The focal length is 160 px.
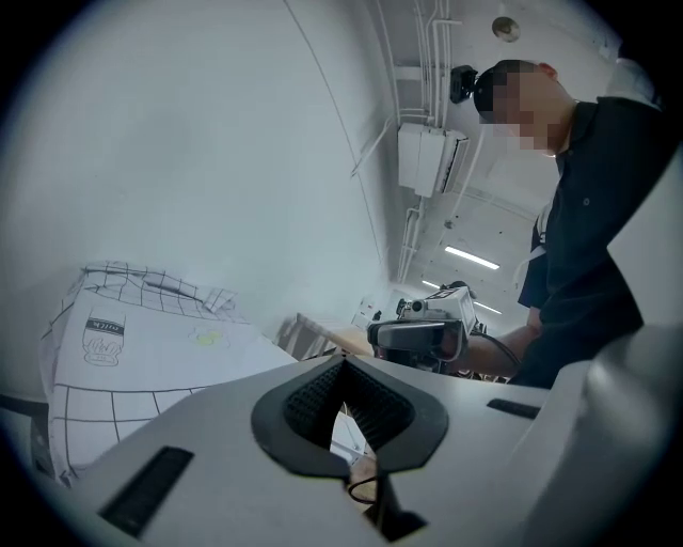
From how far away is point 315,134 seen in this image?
0.814 m

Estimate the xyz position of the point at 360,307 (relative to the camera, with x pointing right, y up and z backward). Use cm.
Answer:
(41.7, -69.1, -352.1)

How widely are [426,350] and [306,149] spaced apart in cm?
113.0

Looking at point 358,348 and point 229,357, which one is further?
point 358,348

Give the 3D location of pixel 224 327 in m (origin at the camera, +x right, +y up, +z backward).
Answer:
(-0.415, -0.183, -0.485)

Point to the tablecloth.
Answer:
(161, 348)

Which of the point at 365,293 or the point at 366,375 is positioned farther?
the point at 365,293

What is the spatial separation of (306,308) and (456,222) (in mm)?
3836

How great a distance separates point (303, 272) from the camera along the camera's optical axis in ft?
4.247

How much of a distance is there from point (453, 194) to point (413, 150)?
1733mm

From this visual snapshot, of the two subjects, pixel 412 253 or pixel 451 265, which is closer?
pixel 412 253

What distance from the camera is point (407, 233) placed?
3.157 metres

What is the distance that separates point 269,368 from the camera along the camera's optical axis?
410 millimetres

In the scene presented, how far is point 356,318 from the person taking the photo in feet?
11.249

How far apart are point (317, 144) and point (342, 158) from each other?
0.328 meters

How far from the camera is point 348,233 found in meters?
1.752

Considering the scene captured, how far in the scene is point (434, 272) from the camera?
569.2 centimetres

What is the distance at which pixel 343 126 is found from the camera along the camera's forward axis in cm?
97.0
